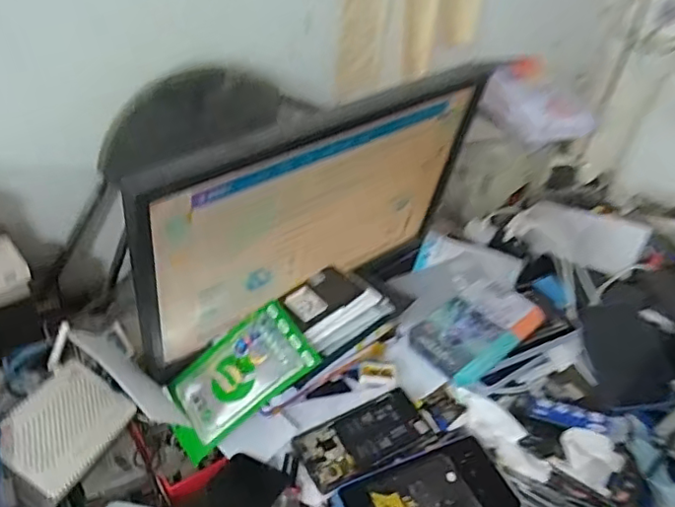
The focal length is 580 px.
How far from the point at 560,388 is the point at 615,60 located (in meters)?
0.573

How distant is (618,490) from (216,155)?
22.51 inches

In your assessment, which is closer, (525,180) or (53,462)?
(53,462)

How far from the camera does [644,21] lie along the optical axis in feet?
3.120

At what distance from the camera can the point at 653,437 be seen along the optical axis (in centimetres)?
74.0

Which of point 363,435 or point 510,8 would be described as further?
point 510,8

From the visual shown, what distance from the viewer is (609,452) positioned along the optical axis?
69.3 cm

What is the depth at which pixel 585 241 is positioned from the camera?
956 millimetres

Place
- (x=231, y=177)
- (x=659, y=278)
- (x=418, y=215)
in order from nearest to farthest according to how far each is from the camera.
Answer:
(x=231, y=177) < (x=418, y=215) < (x=659, y=278)

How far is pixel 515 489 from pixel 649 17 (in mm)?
739

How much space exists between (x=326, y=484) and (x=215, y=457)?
12.7 cm

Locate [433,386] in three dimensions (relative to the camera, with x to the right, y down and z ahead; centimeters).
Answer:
(12.2, 17.1, 76.5)

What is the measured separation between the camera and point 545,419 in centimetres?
71.8

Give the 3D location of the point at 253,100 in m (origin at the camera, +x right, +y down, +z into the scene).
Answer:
(-0.106, -0.192, 0.728)

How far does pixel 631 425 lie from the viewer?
2.415 ft

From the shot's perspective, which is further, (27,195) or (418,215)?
(27,195)

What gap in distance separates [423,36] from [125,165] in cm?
48.7

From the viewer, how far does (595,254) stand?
37.40 inches

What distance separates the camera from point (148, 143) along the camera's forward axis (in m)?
0.694

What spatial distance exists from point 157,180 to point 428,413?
0.444 m

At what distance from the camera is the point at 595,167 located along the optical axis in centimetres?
115.1

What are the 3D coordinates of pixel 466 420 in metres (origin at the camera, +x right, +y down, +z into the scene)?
(0.156, 0.204, 0.724)

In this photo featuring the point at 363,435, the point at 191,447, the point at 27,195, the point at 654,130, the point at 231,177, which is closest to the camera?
the point at 231,177
